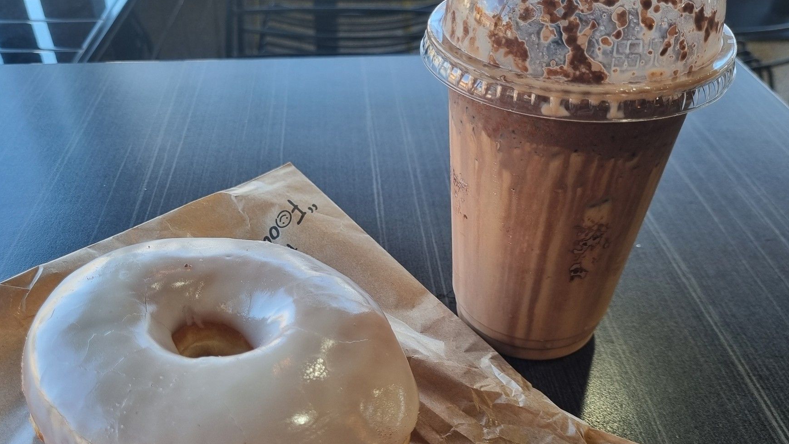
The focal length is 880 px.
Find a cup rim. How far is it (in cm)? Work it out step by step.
Pixel: (573, 94)
Endpoints: (431, 72), (718, 96)
Apparent span = √((718 − 431)² + (96 − 72)²) = 288 px
True span ≈ 8.4 cm
Distance from the camera = focal length × true span ÷ apparent span = 880 × 8.4 ÷ 288 = 25.7 cm
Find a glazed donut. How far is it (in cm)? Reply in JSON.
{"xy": [222, 409], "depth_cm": 24.7}
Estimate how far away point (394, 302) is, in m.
0.347
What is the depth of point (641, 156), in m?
0.271
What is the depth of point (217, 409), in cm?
24.7
